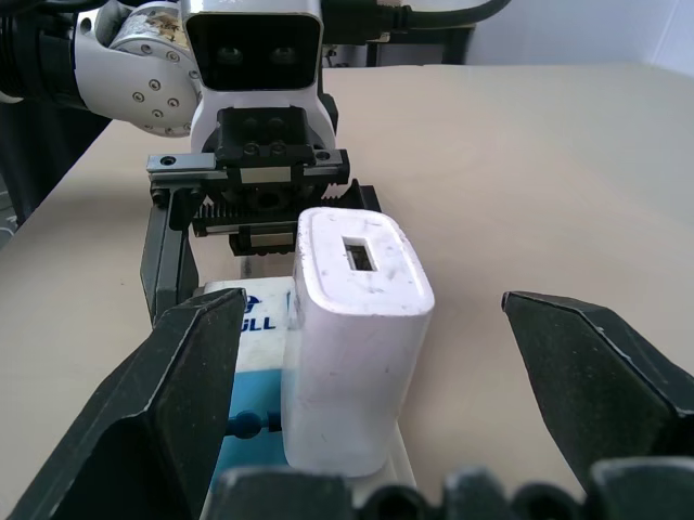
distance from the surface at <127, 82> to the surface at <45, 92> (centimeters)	4.6
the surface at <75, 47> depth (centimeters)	21.5
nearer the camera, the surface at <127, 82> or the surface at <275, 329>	surface at <275, 329>
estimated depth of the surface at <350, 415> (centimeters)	10.0
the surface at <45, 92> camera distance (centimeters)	22.6
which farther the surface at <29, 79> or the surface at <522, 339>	surface at <29, 79>
